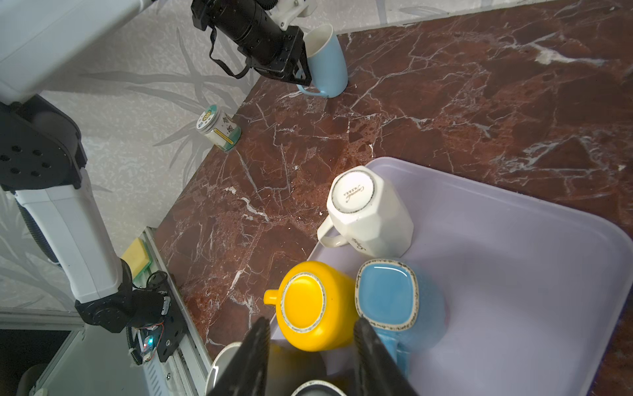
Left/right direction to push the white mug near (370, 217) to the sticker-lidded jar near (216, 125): left.
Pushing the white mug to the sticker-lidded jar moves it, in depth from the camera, farther
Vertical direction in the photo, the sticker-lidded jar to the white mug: down.
